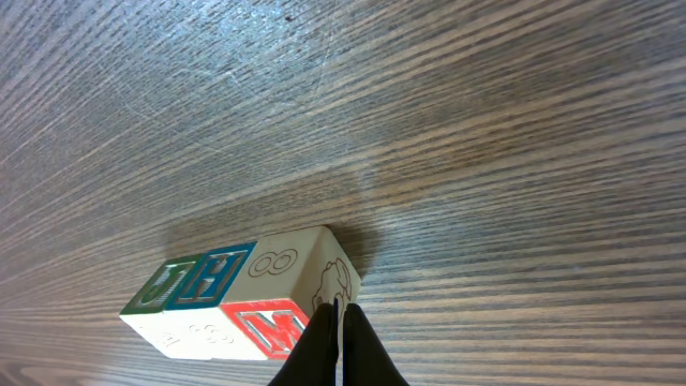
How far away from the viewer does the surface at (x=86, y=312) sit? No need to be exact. Its depth is about 0.23 metres.
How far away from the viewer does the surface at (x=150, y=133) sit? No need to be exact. Its depth is about 0.11 metres.
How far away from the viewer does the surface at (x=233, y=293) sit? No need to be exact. Its depth is about 0.11 metres.
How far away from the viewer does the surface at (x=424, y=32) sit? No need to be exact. Its depth is about 0.07 metres.
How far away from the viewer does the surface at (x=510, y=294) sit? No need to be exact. Its depth is about 0.11 metres.
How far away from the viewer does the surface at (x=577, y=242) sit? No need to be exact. Its depth is about 0.09 metres.
